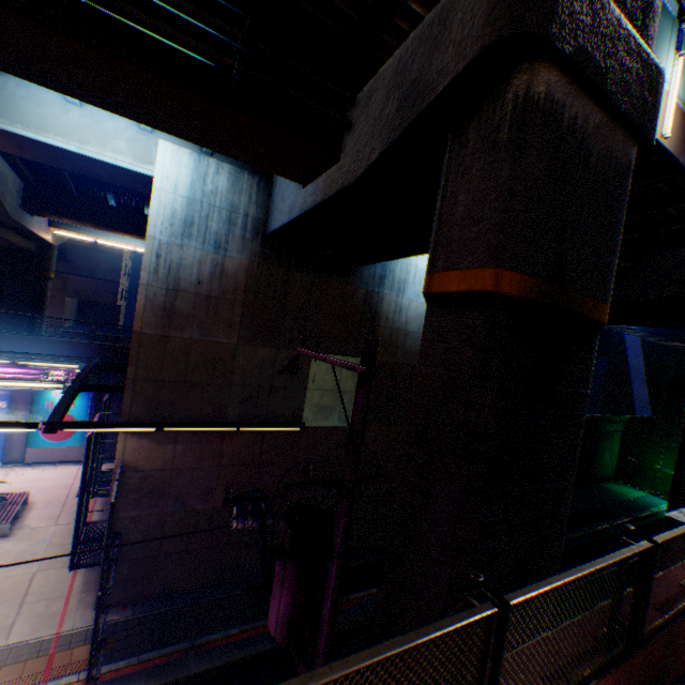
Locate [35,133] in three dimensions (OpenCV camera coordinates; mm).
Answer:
(-8268, -5642, 9234)

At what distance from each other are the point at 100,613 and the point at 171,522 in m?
2.75

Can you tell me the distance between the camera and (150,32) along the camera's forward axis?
561 cm

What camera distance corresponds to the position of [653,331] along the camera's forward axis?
29266 mm

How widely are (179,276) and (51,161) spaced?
5072mm

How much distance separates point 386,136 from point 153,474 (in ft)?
39.3

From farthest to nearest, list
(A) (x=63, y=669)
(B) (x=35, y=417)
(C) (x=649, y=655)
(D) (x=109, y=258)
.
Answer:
1. (D) (x=109, y=258)
2. (B) (x=35, y=417)
3. (A) (x=63, y=669)
4. (C) (x=649, y=655)

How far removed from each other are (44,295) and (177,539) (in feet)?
80.0

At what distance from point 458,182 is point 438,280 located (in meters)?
1.52

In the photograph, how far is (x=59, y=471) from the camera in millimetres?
19016

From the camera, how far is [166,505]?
11.7 meters

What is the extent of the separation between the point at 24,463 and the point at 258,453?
51.7 ft

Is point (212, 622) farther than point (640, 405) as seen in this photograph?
No

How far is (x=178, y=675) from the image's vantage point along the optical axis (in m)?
9.42

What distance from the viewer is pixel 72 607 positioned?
10.9 m

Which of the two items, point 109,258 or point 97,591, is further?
point 109,258

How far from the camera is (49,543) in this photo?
1355cm

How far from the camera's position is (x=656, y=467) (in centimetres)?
3045

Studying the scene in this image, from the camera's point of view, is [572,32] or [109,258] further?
[109,258]

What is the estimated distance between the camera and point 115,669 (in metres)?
9.34

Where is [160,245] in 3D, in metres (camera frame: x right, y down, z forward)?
(-5.79, -3.07, 10.87)

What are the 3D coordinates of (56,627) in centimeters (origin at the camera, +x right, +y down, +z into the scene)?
(-853, 850, 1020)

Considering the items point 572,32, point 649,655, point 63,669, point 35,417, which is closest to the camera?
point 649,655
